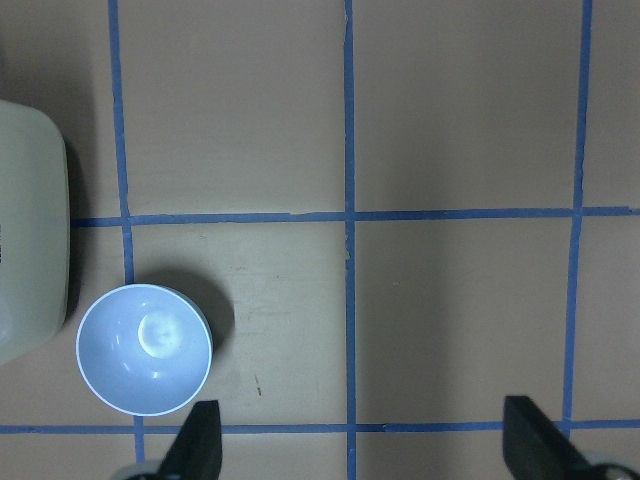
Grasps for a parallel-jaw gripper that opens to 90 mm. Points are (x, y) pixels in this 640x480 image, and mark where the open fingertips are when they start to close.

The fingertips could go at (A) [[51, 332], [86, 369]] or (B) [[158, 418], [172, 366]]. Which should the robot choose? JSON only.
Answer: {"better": "B", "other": "finger_hits_object"}

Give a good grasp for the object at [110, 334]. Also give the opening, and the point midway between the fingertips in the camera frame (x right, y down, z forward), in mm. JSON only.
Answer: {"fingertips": [[72, 332], [140, 322]], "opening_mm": 73, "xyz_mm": [-224, 89, 480]}

